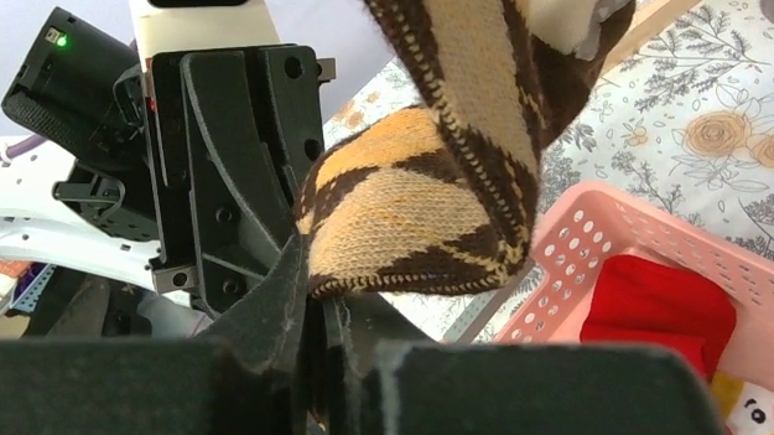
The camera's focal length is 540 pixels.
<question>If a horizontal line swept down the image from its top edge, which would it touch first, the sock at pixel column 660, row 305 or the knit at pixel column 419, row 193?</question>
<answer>the knit</answer>
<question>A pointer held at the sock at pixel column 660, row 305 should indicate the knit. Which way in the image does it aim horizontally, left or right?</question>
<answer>left</answer>
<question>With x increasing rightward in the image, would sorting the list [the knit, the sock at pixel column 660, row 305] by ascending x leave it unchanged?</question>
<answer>yes</answer>
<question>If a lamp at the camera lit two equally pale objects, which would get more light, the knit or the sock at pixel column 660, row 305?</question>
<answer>the knit</answer>
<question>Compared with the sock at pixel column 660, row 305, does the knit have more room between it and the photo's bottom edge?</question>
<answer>yes</answer>
